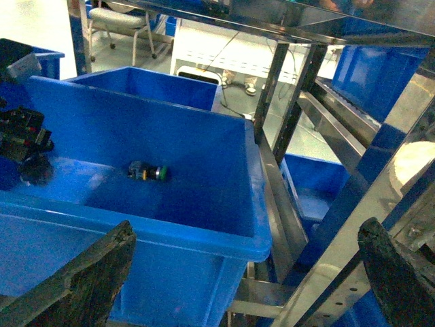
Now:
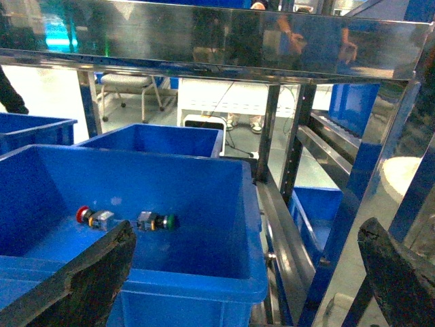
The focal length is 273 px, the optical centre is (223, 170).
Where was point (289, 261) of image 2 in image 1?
[277, 224]
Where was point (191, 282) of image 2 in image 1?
[196, 235]
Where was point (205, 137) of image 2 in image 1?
[203, 91]
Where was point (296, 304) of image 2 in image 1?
[280, 264]
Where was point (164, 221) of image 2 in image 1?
[157, 172]
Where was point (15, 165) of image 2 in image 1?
out of view
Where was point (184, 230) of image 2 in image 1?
[176, 183]
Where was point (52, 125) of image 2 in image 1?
[37, 55]
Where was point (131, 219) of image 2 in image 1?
[122, 166]
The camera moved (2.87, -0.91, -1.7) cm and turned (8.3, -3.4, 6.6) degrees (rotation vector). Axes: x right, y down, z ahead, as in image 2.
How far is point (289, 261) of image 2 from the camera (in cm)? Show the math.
Match in image 1: (277, 224)
Lens distortion: small
Without the rotation = (277, 224) rotated by (-8.3, 3.4, -6.6) degrees = (305, 260)
Parallax in x = 305 − 289 = 16 px
Pixels from centre = 305 − 223 = 82 px
Depth = (focal length × move right − pixels from centre × move ahead) ÷ parallax = (273 × 2.87 − 82 × (-1.7)) ÷ 16 = (783.51 − (-139.4)) ÷ 16 = 922.91 ÷ 16 = 57.7 cm
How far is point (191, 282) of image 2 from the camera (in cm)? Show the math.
Match in image 1: (196, 235)
Lens distortion: small
Without the rotation = (196, 235) rotated by (-8.3, 3.4, -6.6) degrees = (222, 280)
Parallax in x = 222 − 191 = 31 px
Pixels from centre = 222 − 223 = -1 px
Depth = (focal length × move right − pixels from centre × move ahead) ÷ parallax = (273 × 2.87 − (-1) × (-1.7)) ÷ 31 = (783.51 − 1.7) ÷ 31 = 781.81 ÷ 31 = 25.2 cm
